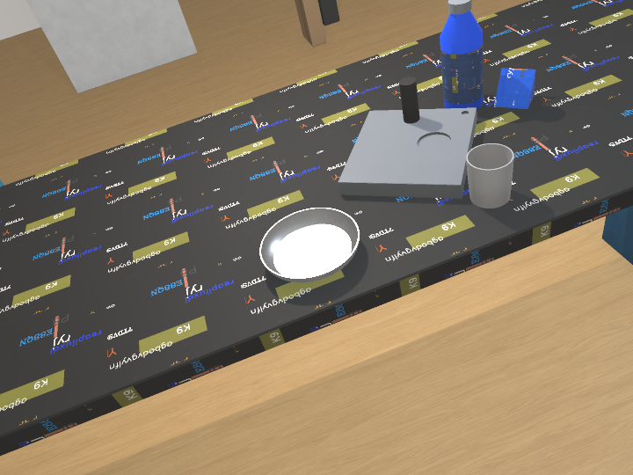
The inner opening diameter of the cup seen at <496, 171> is 4.8 centimetres.
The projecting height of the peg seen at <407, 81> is 6.0 centimetres.
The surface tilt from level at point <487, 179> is 88 degrees.
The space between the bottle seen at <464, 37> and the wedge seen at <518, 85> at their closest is 1.7 centimetres.
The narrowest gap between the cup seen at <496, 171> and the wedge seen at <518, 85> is 17.4 centimetres.
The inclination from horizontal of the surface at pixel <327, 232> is 0 degrees.
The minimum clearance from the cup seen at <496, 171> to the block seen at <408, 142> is 0.8 centimetres.
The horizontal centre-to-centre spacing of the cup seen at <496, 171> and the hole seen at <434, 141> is 11.6 centimetres.
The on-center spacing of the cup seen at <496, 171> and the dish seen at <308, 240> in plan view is 22.4 centimetres.
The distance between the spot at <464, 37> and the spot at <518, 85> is 11.6 centimetres.
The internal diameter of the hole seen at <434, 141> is 4.4 centimetres.
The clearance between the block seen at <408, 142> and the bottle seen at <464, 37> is 2.0 centimetres.
